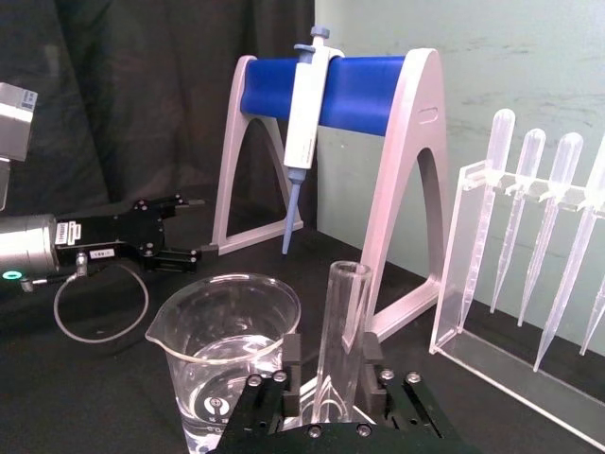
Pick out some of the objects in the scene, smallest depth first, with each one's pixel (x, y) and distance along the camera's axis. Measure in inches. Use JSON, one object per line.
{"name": "white and blue pipette", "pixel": [570, 146], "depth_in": 9.6}
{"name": "white and blue pipette", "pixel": [530, 156], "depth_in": 10.6}
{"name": "white and blue pipette", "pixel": [504, 120], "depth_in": 10.8}
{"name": "clear glass beaker", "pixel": [215, 333], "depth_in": 11.1}
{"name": "clear acrylic rack", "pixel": [558, 397], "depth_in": 12.4}
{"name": "white and blue pipette", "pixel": [312, 66], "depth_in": 14.1}

